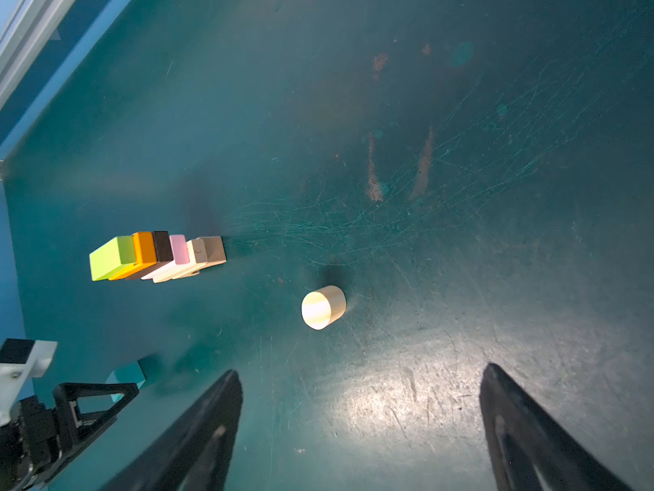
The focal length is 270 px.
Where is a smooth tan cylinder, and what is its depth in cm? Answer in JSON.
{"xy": [322, 304], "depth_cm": 23.6}
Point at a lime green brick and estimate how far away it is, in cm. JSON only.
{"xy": [112, 256], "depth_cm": 24.2}
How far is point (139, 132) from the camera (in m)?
0.392
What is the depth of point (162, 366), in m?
0.375
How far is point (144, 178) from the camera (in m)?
0.387
